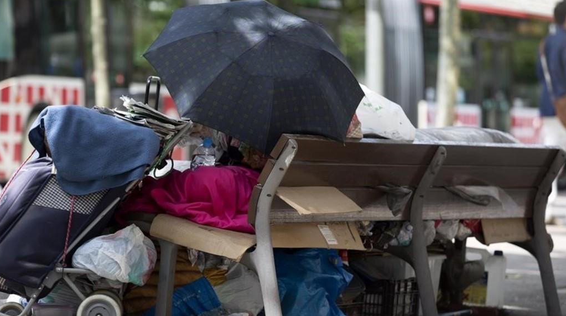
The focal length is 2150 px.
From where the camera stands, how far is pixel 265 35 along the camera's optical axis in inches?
408

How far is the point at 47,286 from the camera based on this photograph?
991 centimetres

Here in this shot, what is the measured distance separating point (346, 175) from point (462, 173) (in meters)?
1.78

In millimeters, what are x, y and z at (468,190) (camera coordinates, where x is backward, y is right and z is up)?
(-12672, 1092, -189)

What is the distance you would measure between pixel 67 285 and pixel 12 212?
0.74 metres

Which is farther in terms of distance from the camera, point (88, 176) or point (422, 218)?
point (422, 218)

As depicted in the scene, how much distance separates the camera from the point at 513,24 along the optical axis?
44028mm

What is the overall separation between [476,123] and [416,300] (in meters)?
30.2

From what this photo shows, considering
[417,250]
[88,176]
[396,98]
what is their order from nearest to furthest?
[88,176] < [417,250] < [396,98]

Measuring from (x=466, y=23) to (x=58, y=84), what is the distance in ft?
44.8

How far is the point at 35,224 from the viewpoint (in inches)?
384

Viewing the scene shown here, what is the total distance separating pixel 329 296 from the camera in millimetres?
11061

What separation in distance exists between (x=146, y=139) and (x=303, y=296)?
1.28 meters

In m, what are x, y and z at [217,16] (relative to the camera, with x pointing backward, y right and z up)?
(-10.63, -0.32, 0.70)

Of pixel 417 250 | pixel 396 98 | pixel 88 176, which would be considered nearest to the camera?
pixel 88 176

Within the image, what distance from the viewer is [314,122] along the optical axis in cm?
1016

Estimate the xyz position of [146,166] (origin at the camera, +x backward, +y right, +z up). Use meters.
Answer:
(-10.02, -0.64, -0.04)

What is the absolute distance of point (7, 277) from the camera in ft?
31.8

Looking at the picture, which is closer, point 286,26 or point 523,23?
point 286,26

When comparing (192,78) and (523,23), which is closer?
(192,78)

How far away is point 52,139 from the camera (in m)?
9.87

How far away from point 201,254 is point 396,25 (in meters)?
29.0

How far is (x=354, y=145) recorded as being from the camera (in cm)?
1080
